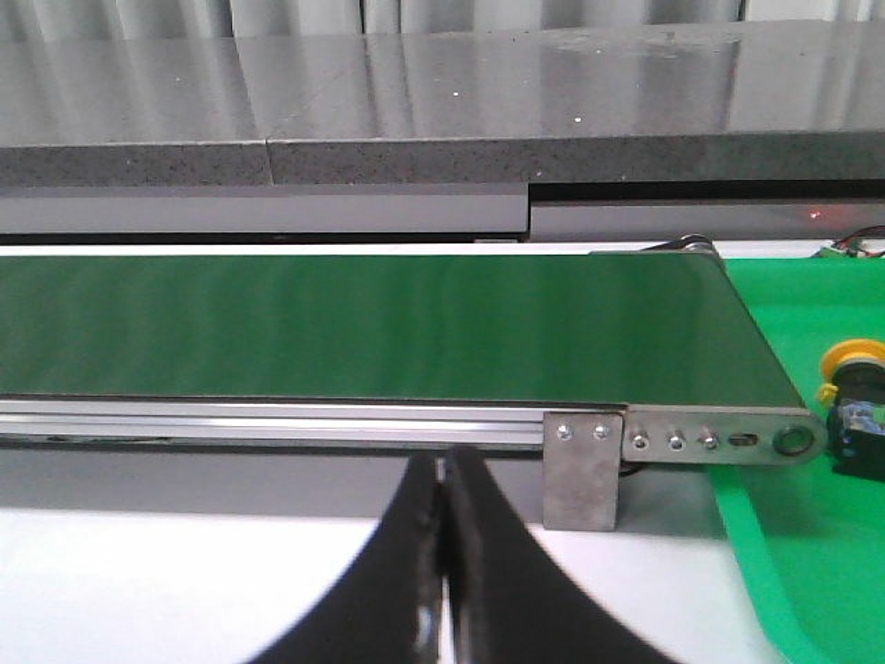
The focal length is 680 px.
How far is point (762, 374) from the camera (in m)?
0.31
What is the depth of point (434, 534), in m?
0.09
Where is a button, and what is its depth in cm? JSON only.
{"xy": [855, 403], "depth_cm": 34.5}
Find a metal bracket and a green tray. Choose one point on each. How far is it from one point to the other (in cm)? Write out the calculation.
Metal bracket: at (581, 472), depth ≈ 30.5 cm
Green tray: at (788, 552), depth ≈ 30.5 cm
Offset across the image ≈ 9.8 cm
Depth offset = 30.5 − 30.5 = 0.0 cm
Distance = √(offset across the image² + depth offset²) = √(9.8² + 0.0²) = 9.8 cm
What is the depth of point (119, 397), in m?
0.32
